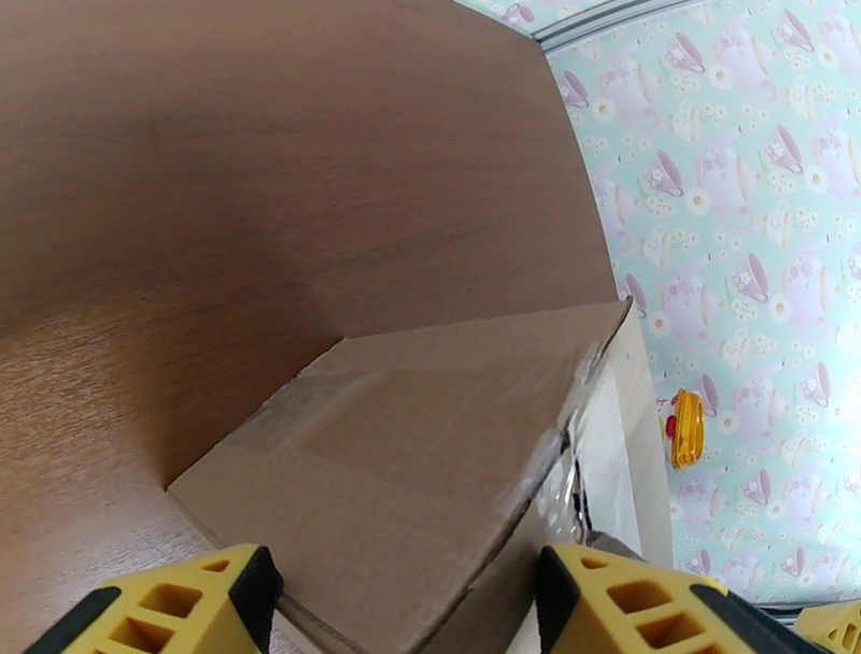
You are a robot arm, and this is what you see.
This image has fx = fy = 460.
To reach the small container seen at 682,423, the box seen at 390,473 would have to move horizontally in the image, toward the right.
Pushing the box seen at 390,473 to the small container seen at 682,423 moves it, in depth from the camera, farther
